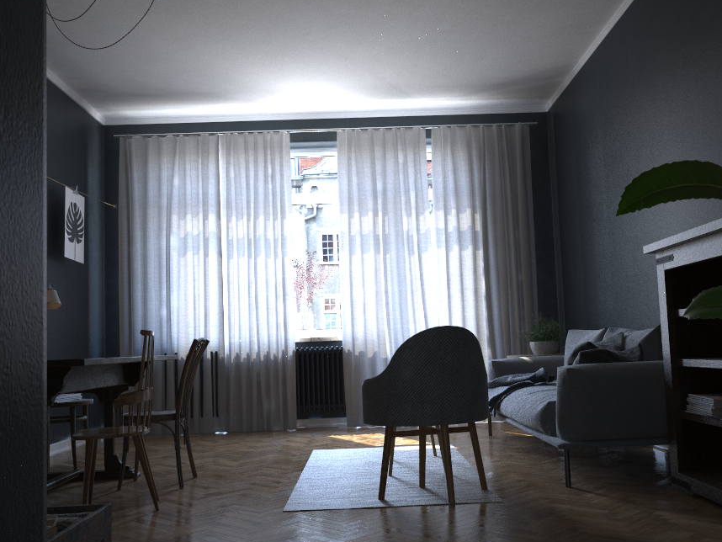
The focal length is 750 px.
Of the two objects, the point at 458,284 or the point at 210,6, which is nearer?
the point at 210,6

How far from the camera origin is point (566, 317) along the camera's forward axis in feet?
22.3

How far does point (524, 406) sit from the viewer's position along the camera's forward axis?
171 inches

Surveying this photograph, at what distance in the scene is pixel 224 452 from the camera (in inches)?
215

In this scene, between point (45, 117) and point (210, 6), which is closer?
point (45, 117)

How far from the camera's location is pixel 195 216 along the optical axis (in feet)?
23.0

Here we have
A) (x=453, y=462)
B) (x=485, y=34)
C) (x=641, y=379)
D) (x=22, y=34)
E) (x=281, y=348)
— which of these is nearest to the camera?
(x=22, y=34)

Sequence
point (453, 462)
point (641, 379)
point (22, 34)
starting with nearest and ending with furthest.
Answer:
1. point (22, 34)
2. point (641, 379)
3. point (453, 462)

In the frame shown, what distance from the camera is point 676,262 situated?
11.1ft

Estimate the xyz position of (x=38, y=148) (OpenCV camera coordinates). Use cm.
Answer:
(-64, -24, 151)

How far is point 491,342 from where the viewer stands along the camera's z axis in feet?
22.4

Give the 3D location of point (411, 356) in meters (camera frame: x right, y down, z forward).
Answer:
(0.23, 0.39, 3.42)

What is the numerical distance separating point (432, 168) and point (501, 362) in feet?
7.18

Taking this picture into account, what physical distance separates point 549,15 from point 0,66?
4577mm

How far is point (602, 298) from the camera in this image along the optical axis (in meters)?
5.77

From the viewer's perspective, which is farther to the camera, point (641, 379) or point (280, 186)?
point (280, 186)

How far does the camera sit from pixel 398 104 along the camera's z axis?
7.08 meters

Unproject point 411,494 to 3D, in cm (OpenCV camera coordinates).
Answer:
(25, 109, 361)

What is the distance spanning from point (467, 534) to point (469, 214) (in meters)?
4.50

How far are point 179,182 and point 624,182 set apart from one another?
399 centimetres

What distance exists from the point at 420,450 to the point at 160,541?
54.3 inches

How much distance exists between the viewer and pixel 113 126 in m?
7.27

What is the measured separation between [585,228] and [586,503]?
3.32 meters
